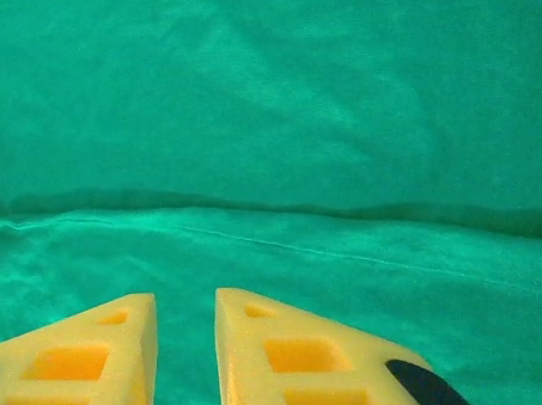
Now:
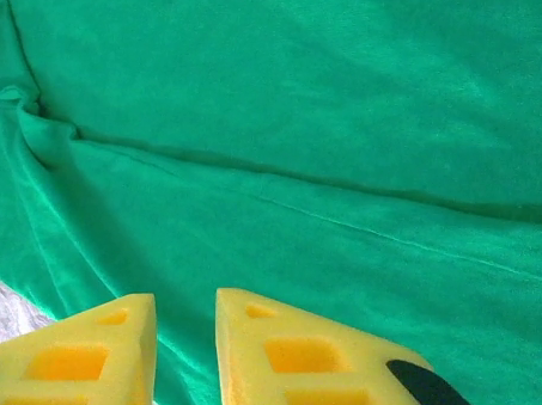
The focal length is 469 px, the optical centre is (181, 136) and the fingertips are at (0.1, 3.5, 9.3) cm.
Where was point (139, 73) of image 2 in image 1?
[83, 128]
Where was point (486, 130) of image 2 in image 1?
[351, 147]
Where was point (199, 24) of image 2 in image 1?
[126, 80]
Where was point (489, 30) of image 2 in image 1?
[341, 65]
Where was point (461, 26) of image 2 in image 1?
[321, 64]
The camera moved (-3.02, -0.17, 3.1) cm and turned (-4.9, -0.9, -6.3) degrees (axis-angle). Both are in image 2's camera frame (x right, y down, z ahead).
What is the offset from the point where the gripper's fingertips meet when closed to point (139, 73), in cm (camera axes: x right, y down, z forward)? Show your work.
In image 1: (83, 128)
Lens distortion: small
Without the rotation = (83, 128) rotated by (4.9, 0.9, 6.3) degrees = (94, 78)
Disparity in x = 94 - 139 = -45 px
Pixels from centre = 94 - 181 = -87 px
Depth = (focal length * move right - pixels from centre * move ahead) / disparity = (469 * (-3.02) - (-87) * 3.1) / (-45) = (-1416.38 - (-269.7)) / (-45) = -1146.68 / (-45) = 25.5 cm
Right of the camera = (x - centre x) * depth / focal length = (139 - 181) * 25.5 / 469 = -2.3 cm
Down from the camera = (y - centre y) * depth / focal length = (73 - 136) * 25.5 / 469 = -3.4 cm
Offset = (right, down, depth) - fingertips = (-2.3, -3.4, 25.5) - (0.1, 3.5, 9.3) = (-2.4, -6.9, 16.2) cm
Is that point where the fingertips would close? no
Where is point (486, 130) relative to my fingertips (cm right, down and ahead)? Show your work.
In image 1: (351, 147)
Lens distortion: small
Without the rotation = (351, 147) rotated by (4.9, 0.9, 6.3) degrees = (359, 126)
Disparity in x = 359 - 486 = -127 px
Pixels from centre = 359 - 181 = 178 px
Depth = (focal length * move right - pixels from centre * move ahead) / disparity = (469 * (-3.02) - 178 * 3.1) / (-127) = (-1416.38 - 551.8) / (-127) = -1968.18 / (-127) = 15.5 cm
Right of the camera = (x - centre x) * depth / focal length = (486 - 181) * 15.5 / 469 = 10.1 cm
Down from the camera = (y - centre y) * depth / focal length = (130 - 136) * 15.5 / 469 = -0.2 cm
Offset = (right, down, depth) - fingertips = (10.1, -0.2, 15.5) - (0.1, 3.5, 9.3) = (10.0, -3.7, 6.2) cm
Is that point where the fingertips would close? no
